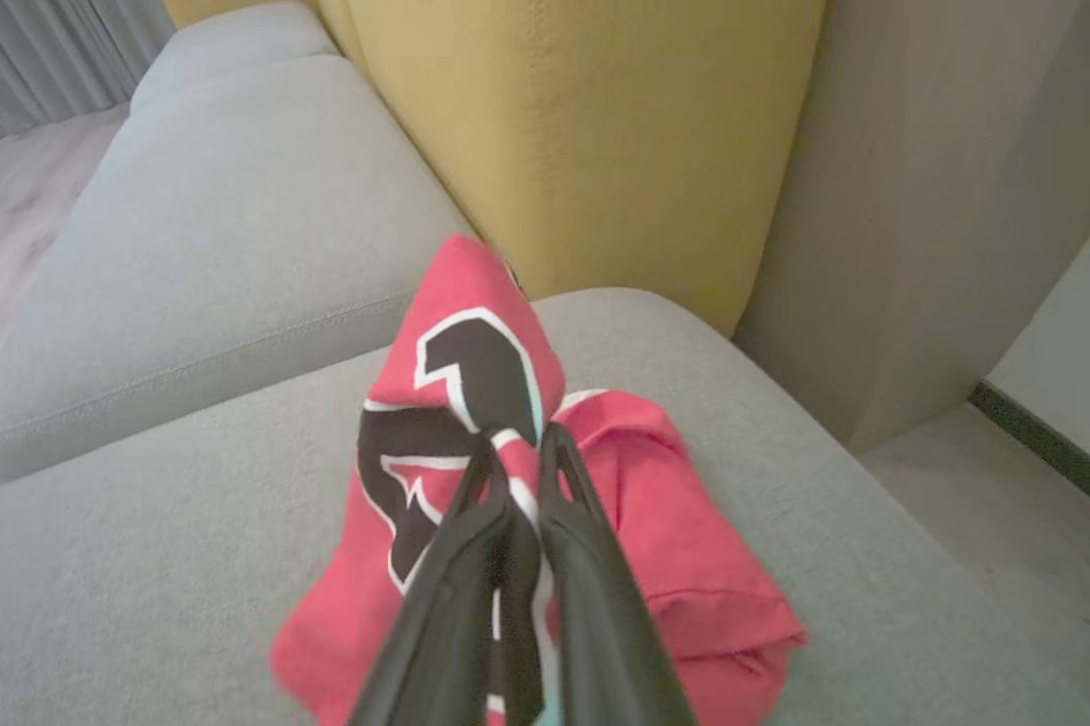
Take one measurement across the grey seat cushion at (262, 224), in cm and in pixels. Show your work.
Physical span ≈ 50.4 cm
Edges: (23, 311), (426, 166)
Apparent span = √((426 − 23)² + (311 − 166)²) = 428 px
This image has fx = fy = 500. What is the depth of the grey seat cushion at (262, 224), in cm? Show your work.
Distance = focal length × physical span ÷ apparent span = 500 × 50.4 ÷ 428 = 58.9 cm
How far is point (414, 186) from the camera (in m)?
0.64
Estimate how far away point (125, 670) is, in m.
0.23
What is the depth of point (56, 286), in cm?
56.3
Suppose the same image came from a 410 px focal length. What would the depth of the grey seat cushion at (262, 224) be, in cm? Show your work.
Distance = focal length × physical span ÷ apparent span = 410 × 50.4 ÷ 428 = 48.3 cm
